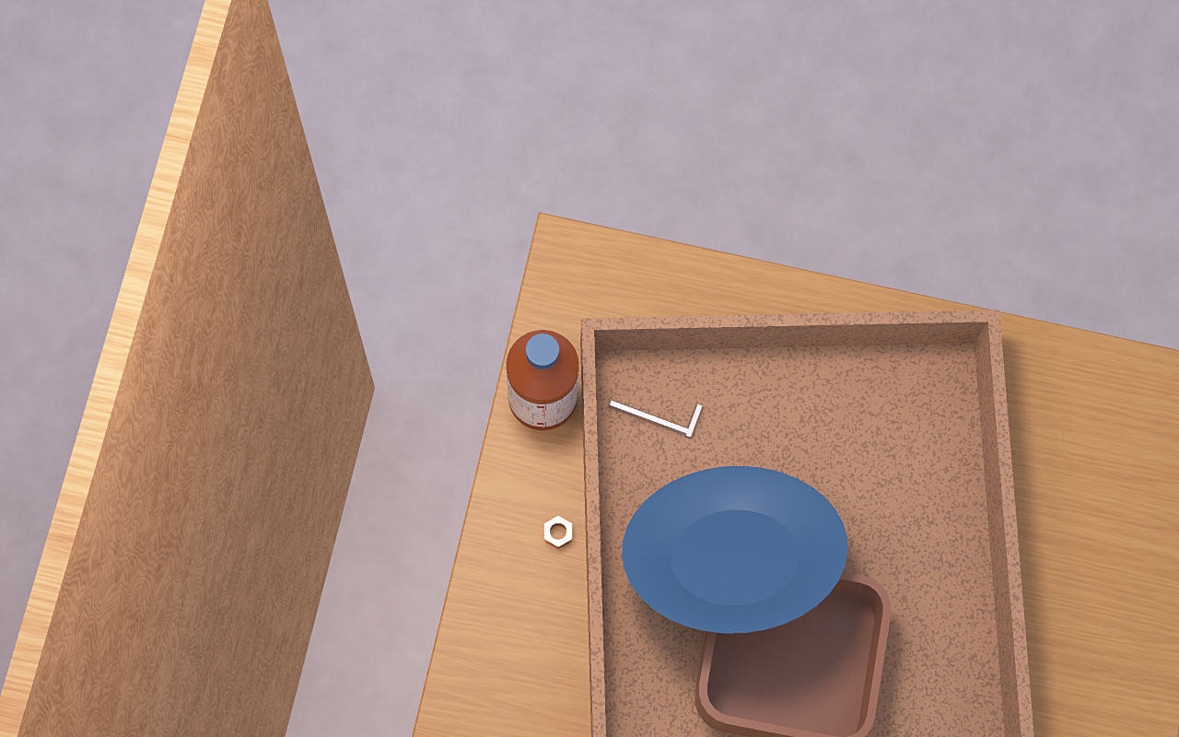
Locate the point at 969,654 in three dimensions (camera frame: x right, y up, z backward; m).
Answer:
(0.360, -0.271, -2.116)

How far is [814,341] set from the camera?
2.179 meters

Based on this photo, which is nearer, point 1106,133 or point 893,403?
point 893,403

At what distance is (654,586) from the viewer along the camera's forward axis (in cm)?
204.0

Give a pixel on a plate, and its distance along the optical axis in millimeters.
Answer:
(734, 549), 2077 millimeters

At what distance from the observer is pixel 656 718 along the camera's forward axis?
2094mm

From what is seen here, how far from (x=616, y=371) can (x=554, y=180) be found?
1.043 m

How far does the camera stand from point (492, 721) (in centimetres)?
209.3

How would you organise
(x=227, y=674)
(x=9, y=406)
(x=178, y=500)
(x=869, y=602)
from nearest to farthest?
1. (x=178, y=500)
2. (x=869, y=602)
3. (x=227, y=674)
4. (x=9, y=406)

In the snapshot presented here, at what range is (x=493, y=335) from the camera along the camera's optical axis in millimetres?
3125

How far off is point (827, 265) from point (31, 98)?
116.6 cm

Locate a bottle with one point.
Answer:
(542,380)

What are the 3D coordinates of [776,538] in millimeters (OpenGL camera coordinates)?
(174, -159, -2083)

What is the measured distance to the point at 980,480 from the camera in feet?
7.095

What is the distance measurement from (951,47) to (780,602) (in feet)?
4.790

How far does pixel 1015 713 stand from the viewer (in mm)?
2046

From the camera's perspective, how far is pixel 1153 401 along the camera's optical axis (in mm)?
2191

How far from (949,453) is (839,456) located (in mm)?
107

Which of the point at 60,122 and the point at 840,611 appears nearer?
the point at 840,611
